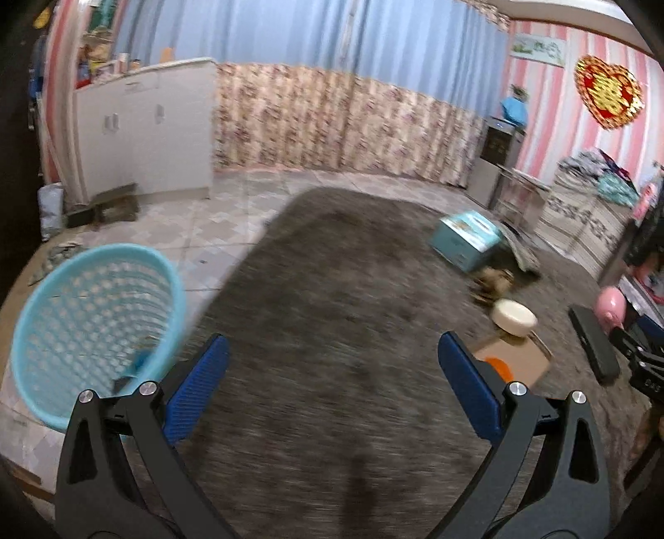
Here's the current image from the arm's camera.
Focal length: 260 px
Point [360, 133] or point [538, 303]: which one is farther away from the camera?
point [360, 133]
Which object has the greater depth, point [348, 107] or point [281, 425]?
point [348, 107]
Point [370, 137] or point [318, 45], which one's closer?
point [318, 45]
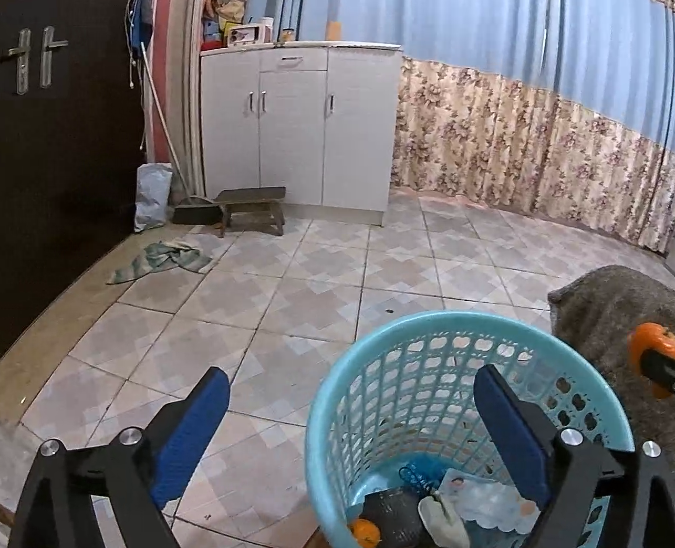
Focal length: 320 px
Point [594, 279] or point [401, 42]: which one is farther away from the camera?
point [401, 42]
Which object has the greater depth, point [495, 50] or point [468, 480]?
point [495, 50]
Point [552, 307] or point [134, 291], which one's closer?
point [552, 307]
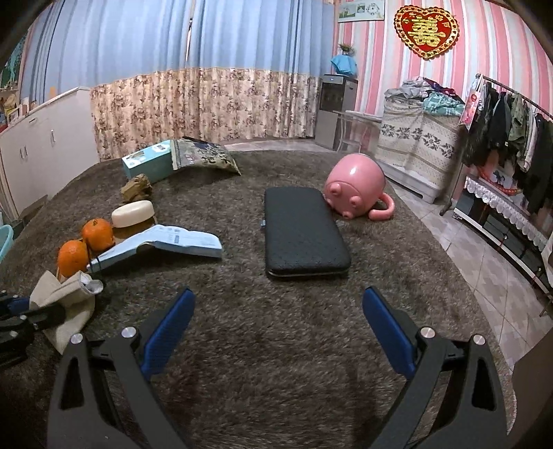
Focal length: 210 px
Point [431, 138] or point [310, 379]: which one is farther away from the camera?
point [431, 138]
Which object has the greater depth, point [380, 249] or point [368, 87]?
point [368, 87]
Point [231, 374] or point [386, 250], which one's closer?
point [231, 374]
